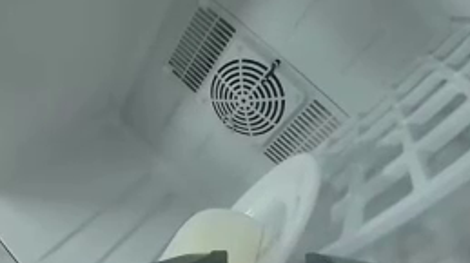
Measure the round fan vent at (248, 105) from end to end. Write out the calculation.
Actual size ≈ 8.0 cm
Edges: (248, 58), (248, 136)
Size in pixels = 136 − 58 = 78 px
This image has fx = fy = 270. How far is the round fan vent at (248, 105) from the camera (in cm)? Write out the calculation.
Distance from the camera = focal length × actual size / size in pixels = 270 × 8.0 / 78 = 27.7 cm
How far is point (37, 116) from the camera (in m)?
0.21
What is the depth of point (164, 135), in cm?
33.5
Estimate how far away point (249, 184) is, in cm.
32.0
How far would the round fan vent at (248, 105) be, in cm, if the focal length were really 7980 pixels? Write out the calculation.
Distance from the camera = focal length × actual size / size in pixels = 7980 × 8.0 / 78 = 818.5 cm
